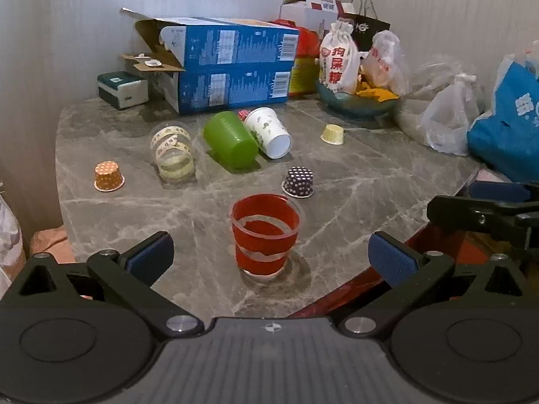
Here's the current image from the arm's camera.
**What's the actual width across the green cup seen at x=226, y=134? Use mm.**
Somewhere near 64 mm.

**Check the length of the green cup seen at x=226, y=134. Use mm.**
101 mm or so.

**What's the distance from my viewpoint to the white paper cup seen at x=264, y=125? Use mm.**
Estimated at 519 mm.

